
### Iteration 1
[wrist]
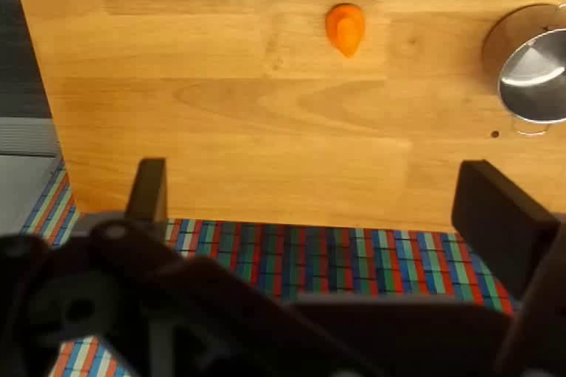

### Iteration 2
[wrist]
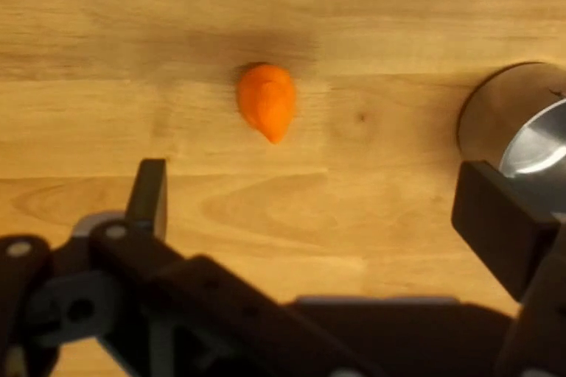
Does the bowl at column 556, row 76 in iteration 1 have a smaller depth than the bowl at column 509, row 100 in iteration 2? No.
